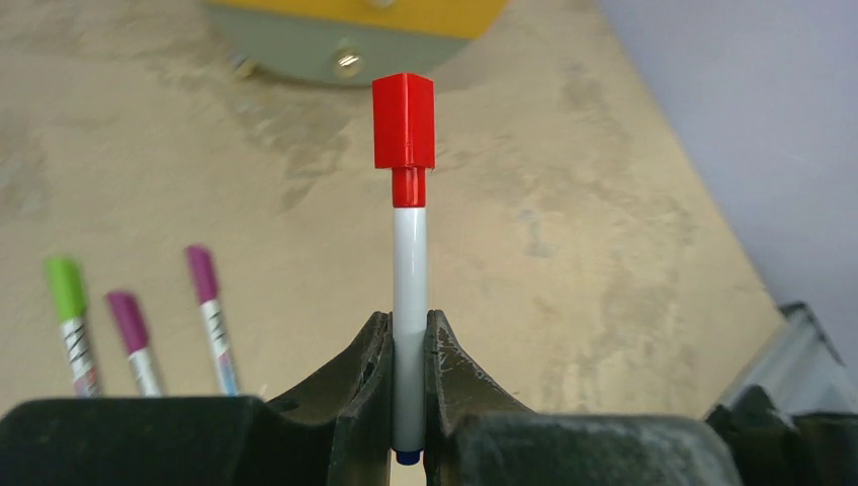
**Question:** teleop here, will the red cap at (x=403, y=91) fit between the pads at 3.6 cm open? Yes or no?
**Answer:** yes

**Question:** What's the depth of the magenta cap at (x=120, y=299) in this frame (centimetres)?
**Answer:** 27.4 cm

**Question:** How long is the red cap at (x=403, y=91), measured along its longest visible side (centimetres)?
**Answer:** 3.2 cm

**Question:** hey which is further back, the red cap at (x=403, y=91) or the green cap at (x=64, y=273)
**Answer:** the green cap

